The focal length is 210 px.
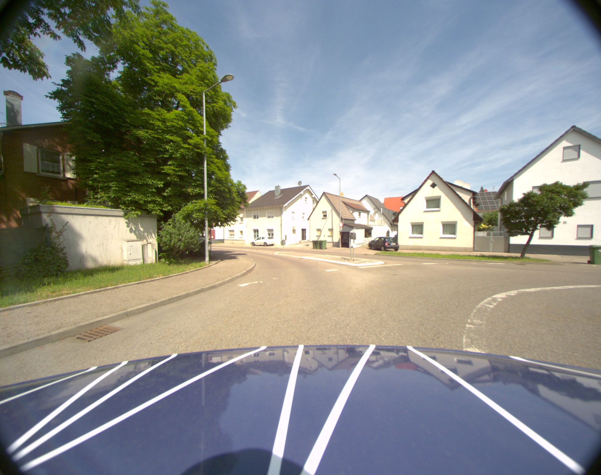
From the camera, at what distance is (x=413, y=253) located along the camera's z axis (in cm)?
1766

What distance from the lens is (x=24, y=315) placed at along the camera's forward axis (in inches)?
165

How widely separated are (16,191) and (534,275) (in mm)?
26236

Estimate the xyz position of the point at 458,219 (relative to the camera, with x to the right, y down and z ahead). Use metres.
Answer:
(14.07, -1.82, 18.90)

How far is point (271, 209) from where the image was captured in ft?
107

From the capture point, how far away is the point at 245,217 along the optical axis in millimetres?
36261

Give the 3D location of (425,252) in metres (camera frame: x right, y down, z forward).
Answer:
(11.54, 1.18, 19.62)

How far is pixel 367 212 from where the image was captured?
32.0 m

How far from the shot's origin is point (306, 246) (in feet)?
95.7

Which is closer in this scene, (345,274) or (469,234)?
(345,274)

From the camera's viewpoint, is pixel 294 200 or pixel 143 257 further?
pixel 294 200

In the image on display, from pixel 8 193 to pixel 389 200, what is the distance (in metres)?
62.3

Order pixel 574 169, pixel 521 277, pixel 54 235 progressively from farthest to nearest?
pixel 574 169 > pixel 521 277 > pixel 54 235

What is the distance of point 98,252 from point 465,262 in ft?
63.6

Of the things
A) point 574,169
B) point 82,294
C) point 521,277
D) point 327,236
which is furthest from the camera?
point 327,236

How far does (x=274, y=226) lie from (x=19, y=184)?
23810 millimetres

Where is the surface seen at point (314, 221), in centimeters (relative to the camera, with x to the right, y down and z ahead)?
(176, -256, 2877)

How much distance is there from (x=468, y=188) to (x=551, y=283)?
19.9m

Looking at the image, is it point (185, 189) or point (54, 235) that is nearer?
point (54, 235)

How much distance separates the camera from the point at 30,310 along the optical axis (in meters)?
4.30

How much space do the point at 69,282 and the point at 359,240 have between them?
24.8 metres

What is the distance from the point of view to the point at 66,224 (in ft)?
25.3

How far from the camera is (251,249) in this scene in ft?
82.4
